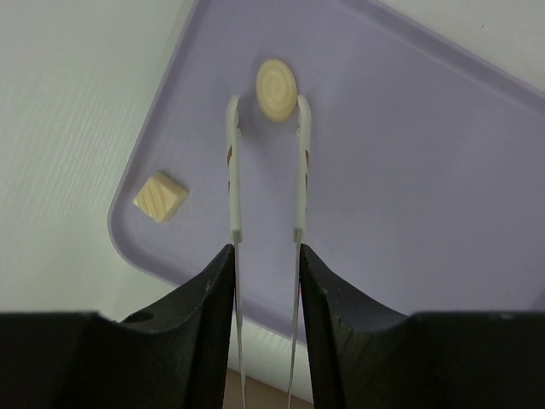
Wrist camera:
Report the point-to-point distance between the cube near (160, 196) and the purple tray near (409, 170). It comes to 16.8 cm.
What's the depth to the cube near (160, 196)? About 21.7 cm.
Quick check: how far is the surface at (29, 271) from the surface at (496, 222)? I get 34.1 cm.
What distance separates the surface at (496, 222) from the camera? Its depth is about 23.1 cm.
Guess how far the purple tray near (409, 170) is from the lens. About 22.6 cm from the camera.
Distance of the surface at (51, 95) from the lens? Around 22.0 cm.
